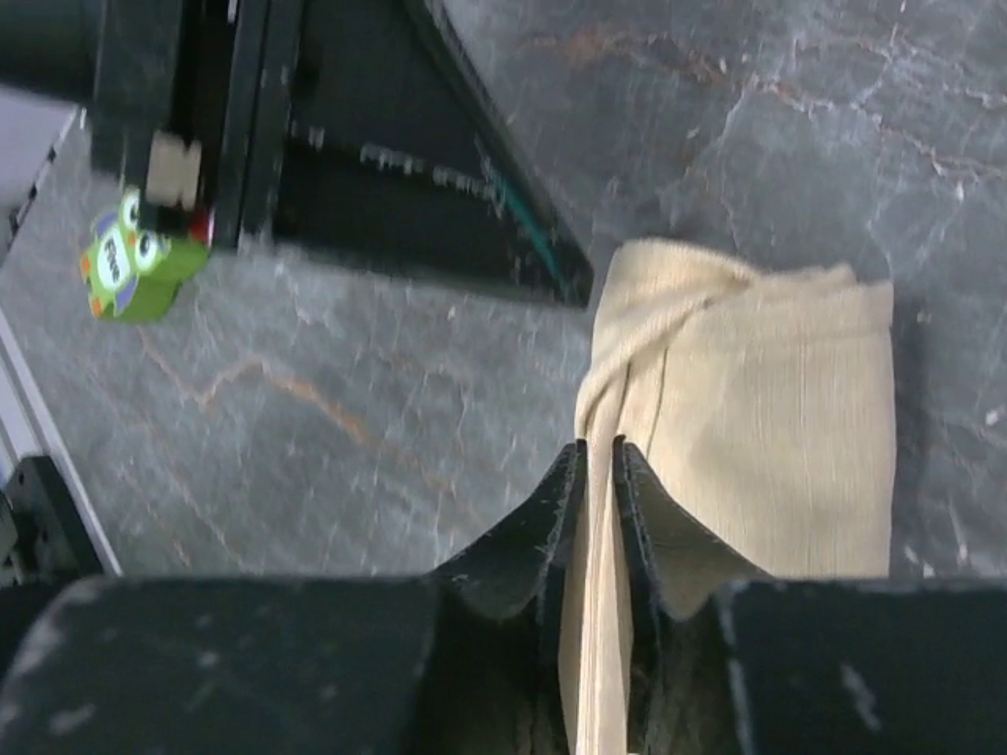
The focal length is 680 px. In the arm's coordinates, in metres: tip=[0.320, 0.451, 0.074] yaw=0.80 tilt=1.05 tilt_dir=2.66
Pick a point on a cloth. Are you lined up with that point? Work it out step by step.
Cloth: at (737, 381)
Going straight down, the gripper lands at: (693, 453)
Gap right in the image: about 0.022 m
Gap up in the image: about 0.019 m
Image right, in the arm's axes = (cos(yaw), sin(yaw)) = (cos(0.80), sin(0.80)) = (0.697, 0.717)
Image up, in the arm's axes = (-sin(yaw), cos(yaw)) = (-0.717, 0.697)
Move = gap right * image right + gap up * image up = 0.022 * (0.697, 0.717) + 0.019 * (-0.717, 0.697) = (0.002, 0.029) m
Goal = tip + move = (0.320, 0.451) + (0.002, 0.029) = (0.322, 0.480) m
Distance to move = sqrt(0.002^2 + 0.029^2) = 0.029 m
Lined up (within 0.02 m)? 0.029 >= 0.02, so no
